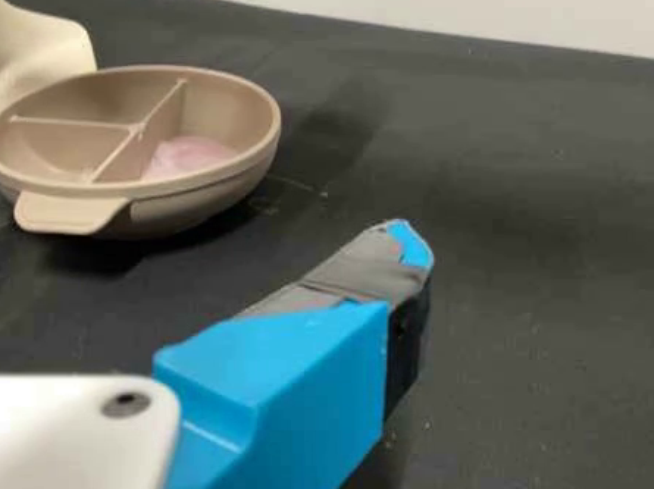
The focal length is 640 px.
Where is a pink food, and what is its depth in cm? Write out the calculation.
Pixel: (190, 153)
Opposite edges: (148, 163), (222, 145)
Apparent size = sqrt((222 - 148)^2 + (163 - 145)^2) = 76 px
True size ≈ 5.2 cm
Distance = focal length * true size / apparent size = 640 * 5.2 / 76 = 43.8 cm
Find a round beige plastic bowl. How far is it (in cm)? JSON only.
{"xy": [69, 150], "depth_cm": 40.3}
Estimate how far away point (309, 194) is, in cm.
40.4
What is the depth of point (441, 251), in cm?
35.5
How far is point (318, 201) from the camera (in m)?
0.398
